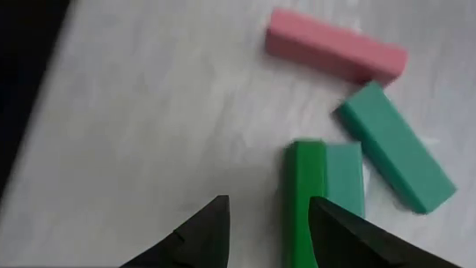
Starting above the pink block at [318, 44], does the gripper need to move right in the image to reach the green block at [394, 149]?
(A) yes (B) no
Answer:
A
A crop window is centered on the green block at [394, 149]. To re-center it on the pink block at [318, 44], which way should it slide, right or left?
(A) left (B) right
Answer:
A
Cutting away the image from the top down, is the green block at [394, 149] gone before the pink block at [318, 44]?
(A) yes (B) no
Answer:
B
